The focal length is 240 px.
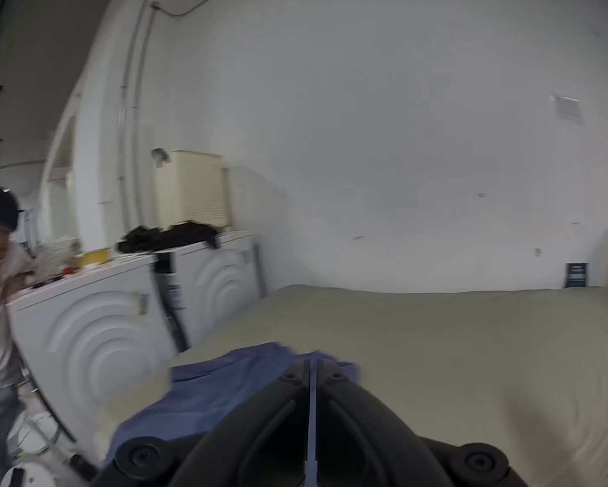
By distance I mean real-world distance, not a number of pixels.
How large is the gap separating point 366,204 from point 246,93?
105.3 centimetres

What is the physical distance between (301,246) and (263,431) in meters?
1.302

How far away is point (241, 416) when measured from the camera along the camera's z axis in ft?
0.201

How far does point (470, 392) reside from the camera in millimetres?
379

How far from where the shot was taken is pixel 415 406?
394 millimetres

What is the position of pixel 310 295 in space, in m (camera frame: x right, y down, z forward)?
(0.030, 0.259, 1.157)

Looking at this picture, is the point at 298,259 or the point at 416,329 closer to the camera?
the point at 416,329

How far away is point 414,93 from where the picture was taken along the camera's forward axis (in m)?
0.961

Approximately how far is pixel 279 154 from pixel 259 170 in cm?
16.2

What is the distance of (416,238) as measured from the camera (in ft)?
3.562

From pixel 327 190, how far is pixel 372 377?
95.1cm

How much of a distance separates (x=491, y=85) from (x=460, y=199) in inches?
26.02

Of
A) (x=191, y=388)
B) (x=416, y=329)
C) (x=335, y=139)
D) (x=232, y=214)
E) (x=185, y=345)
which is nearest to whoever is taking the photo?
(x=191, y=388)

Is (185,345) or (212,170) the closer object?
(185,345)

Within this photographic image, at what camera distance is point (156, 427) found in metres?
0.376

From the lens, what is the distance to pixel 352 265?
1.249 m

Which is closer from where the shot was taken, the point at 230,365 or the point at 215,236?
the point at 230,365

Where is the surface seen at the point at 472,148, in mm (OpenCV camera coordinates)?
(795, -475, 895)

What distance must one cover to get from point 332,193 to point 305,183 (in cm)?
16.6

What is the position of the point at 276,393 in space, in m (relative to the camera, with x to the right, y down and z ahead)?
(-0.011, 0.056, 0.077)

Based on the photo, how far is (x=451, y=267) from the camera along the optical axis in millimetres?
1024

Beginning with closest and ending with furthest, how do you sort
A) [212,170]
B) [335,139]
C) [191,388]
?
[191,388] < [335,139] < [212,170]

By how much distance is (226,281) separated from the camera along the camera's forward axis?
1.103 m
